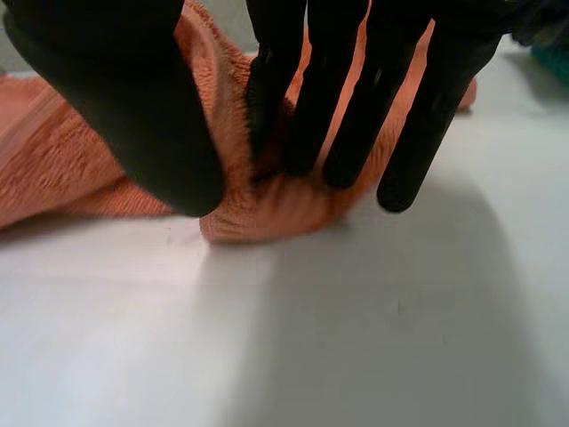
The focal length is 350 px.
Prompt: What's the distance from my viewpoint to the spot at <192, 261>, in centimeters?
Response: The camera sees the spot at <192, 261> at a depth of 13.0 cm.

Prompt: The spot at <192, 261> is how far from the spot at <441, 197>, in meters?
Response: The distance from the spot at <441, 197> to the spot at <192, 261> is 0.107 m.

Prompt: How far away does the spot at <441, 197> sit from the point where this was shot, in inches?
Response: In this image, the depth of the spot at <441, 197> is roughly 5.9 in.

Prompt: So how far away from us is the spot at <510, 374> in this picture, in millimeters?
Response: Measured from the camera, the spot at <510, 374> is 84 mm away.

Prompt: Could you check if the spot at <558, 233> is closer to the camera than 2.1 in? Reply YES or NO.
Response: NO

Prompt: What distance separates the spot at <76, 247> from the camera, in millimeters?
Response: The spot at <76, 247> is at a depth of 142 mm.

